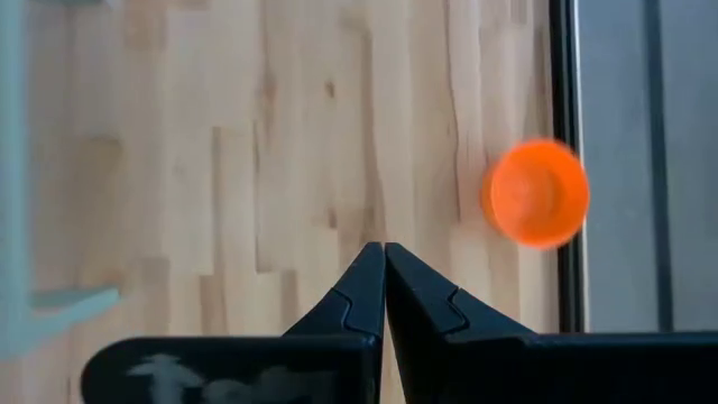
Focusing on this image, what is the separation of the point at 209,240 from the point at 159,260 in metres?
0.052

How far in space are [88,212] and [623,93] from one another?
5.970 feet

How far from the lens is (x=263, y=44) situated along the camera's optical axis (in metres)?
0.398

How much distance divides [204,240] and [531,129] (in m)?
0.401

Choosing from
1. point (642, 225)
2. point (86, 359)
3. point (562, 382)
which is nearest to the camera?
point (562, 382)

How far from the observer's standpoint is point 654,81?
4.969 ft

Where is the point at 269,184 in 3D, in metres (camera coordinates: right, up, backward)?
(-0.095, 0.016, -0.395)

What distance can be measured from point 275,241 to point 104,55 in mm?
258

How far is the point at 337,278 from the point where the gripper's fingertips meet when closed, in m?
0.305

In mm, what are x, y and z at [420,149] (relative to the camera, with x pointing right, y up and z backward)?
(72, 57, -425)

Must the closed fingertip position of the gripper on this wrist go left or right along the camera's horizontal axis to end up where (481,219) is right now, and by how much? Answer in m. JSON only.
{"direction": "right", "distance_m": 0.137}

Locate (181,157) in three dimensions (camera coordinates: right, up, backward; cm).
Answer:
(-18.4, 4.4, -38.0)

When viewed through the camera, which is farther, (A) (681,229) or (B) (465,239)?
(A) (681,229)

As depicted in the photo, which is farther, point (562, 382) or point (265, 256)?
point (265, 256)

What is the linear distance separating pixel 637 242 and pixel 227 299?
1.687 metres

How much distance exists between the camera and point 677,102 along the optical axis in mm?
1530

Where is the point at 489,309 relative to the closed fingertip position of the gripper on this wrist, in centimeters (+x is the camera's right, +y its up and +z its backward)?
(1.4, -0.2, 4.1)

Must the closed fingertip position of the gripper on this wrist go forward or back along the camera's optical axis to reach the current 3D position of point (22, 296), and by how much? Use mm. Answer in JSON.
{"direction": "forward", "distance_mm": 129}

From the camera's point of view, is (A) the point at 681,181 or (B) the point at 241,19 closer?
(B) the point at 241,19

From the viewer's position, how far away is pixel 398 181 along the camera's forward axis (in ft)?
1.375

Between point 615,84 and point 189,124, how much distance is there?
5.556ft

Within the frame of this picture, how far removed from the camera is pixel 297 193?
399 millimetres

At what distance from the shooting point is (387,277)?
0.089 metres

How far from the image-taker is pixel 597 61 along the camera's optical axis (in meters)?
1.469

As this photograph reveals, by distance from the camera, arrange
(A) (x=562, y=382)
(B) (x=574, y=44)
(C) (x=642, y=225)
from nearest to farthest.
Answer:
1. (A) (x=562, y=382)
2. (B) (x=574, y=44)
3. (C) (x=642, y=225)

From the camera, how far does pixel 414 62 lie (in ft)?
1.399

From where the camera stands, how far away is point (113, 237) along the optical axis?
36.7 centimetres
